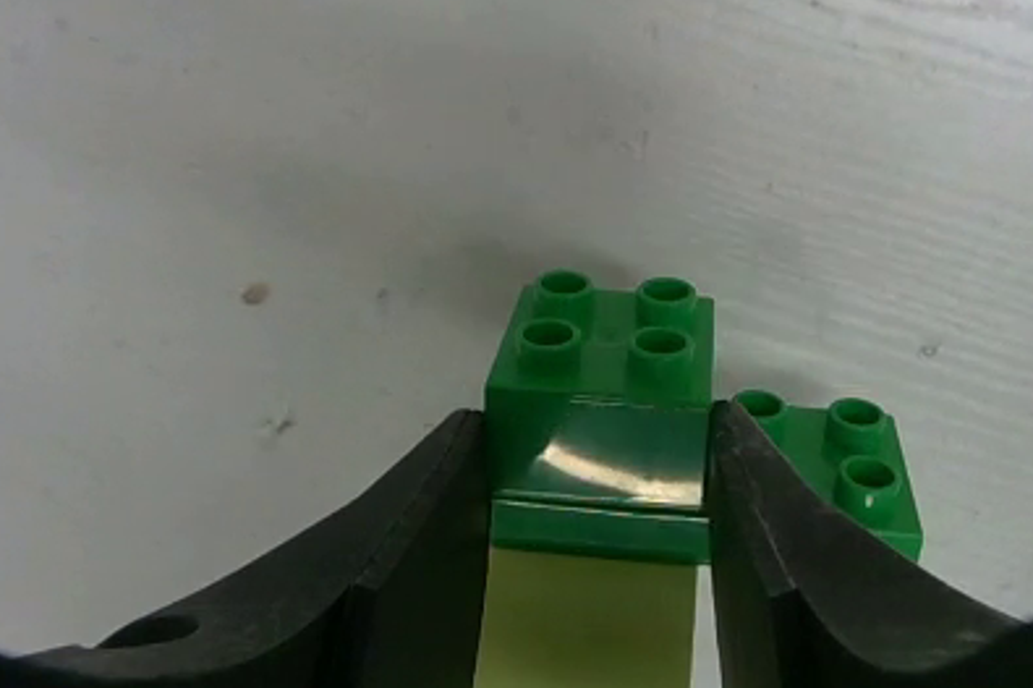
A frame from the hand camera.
Input: In the robot's view, is the dark green lego located at (600,380) wider than 50 millimeters?
Output: No.
Input: In comparison with the dark green lego located at (600,380), is the green brick located at (846,446) positioned left or right in the photo?
Output: Right.
